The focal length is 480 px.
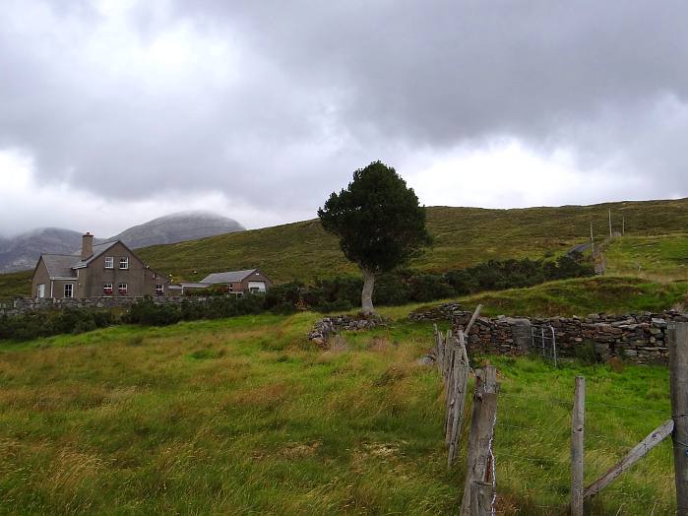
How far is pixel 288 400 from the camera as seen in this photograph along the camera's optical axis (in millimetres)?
11297

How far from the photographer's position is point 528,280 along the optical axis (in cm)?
3697

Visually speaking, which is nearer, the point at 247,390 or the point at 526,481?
the point at 526,481

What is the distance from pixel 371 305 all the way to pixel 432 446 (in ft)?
82.1

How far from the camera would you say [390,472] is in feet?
22.2

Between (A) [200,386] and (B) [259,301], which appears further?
(B) [259,301]

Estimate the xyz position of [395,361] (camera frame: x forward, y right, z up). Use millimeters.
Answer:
(16050, 1695, -3450)

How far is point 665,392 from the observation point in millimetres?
13798

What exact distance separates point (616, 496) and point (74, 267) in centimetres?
6499

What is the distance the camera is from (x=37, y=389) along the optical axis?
13.8 m

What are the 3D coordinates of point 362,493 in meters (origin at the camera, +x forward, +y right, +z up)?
(6.00, 0.23, -2.93)

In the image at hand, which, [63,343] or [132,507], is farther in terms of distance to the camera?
[63,343]

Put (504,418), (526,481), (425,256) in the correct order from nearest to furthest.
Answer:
(526,481) → (504,418) → (425,256)

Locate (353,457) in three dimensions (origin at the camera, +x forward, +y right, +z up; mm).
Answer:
(7700, 155, -3178)

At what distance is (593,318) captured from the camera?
20385mm

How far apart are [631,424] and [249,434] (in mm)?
8450

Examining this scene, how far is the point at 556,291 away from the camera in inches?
1159

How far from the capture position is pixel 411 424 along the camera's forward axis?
31.3 ft

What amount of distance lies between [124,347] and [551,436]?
893 inches

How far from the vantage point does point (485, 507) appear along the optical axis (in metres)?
4.59

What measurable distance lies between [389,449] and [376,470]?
4.53 ft

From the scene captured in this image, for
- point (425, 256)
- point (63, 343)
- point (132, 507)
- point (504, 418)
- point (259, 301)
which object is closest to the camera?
point (132, 507)

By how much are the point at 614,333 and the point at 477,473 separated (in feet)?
53.4
